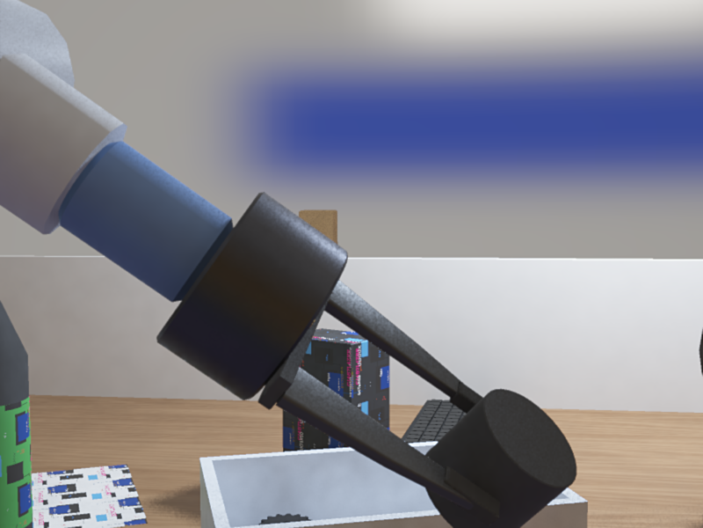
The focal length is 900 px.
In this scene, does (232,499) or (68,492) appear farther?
(68,492)

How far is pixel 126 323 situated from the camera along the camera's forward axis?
144.8cm

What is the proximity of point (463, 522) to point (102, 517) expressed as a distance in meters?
0.635

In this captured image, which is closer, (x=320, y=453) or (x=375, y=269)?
(x=320, y=453)

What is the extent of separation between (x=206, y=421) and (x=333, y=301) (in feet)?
3.106

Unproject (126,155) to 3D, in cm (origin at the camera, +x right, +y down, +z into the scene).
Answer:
(-8.8, -4.2, 34.9)

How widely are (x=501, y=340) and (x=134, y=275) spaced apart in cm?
107.1

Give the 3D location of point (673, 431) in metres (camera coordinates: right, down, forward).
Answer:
(0.443, 0.230, 1.235)

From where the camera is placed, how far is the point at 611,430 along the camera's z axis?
4.069ft

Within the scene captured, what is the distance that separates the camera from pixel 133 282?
1441 millimetres

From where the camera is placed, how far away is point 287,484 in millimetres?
868

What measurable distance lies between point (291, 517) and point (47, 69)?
587 mm

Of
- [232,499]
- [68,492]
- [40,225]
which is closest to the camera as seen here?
[40,225]

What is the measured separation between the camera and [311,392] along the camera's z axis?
341mm

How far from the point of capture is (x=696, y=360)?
1.337 metres

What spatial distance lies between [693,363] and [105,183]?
3.873 feet

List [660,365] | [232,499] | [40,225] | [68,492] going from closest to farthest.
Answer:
[40,225] < [232,499] < [68,492] < [660,365]

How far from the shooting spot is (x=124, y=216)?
34.1 centimetres

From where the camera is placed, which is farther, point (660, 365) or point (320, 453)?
point (660, 365)

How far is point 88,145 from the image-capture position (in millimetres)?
334

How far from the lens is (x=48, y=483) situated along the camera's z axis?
3.337 ft

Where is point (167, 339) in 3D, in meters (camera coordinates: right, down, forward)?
(-0.071, 0.029, 0.346)

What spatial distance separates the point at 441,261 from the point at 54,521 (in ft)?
2.285
